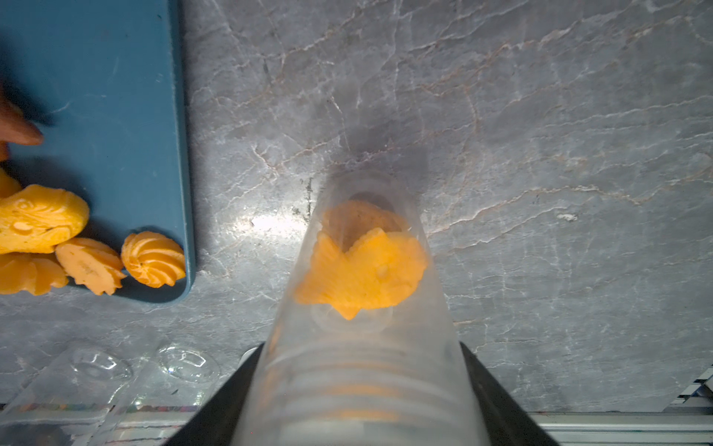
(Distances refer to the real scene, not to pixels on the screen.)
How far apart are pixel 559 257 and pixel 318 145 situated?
0.583 ft

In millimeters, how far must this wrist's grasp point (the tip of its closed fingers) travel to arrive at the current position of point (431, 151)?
104

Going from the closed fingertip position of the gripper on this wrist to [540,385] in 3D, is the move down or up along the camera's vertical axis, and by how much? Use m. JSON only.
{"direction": "down", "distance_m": 0.109}

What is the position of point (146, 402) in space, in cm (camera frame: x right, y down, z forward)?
(-24.9, 20.3, 29.3)

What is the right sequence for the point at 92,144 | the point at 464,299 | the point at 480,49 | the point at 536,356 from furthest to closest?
the point at 536,356 > the point at 464,299 > the point at 92,144 > the point at 480,49

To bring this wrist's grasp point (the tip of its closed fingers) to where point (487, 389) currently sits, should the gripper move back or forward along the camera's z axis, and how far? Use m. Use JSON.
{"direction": "back", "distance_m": 0.022}

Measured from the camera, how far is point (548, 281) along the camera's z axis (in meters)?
0.185

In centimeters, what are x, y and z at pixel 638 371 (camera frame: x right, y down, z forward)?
(26.6, 13.8, 23.7)

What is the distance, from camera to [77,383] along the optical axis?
27.4cm

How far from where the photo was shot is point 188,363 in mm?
249

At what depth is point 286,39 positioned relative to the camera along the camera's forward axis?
0.385ft

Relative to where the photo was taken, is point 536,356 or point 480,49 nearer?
point 480,49

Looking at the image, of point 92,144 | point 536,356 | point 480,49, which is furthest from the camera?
point 536,356

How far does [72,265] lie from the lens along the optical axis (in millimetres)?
166

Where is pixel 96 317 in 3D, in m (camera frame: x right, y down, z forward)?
(-0.231, 0.083, 0.219)

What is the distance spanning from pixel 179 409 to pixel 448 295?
0.340 meters

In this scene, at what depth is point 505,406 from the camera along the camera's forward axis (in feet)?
0.223

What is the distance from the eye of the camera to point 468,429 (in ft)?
0.204

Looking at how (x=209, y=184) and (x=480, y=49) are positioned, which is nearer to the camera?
(x=480, y=49)

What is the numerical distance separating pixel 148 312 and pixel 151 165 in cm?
13.8

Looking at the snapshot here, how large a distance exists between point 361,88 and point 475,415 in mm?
129

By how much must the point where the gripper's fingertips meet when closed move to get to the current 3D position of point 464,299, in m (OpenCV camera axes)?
(0.083, 0.010, 0.101)

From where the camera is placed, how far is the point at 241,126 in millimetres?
136

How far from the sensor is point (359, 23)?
114 mm

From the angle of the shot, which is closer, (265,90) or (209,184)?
(265,90)

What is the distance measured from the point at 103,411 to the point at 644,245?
22.35 inches

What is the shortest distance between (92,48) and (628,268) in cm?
34.2
